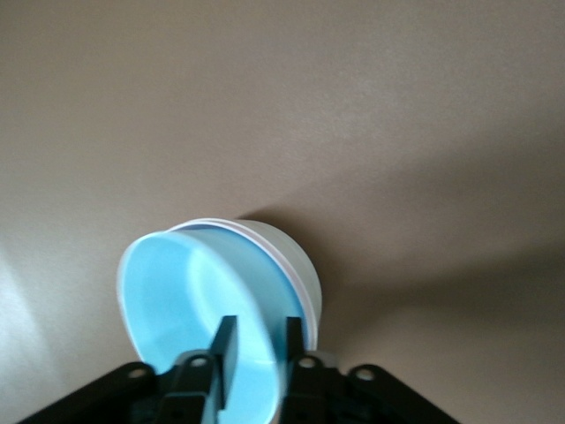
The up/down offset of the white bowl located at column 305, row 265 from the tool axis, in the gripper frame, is 2.5 cm up.
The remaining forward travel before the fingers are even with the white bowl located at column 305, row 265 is 4.0 cm.
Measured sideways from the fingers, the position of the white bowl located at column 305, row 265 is 2.3 cm to the right.
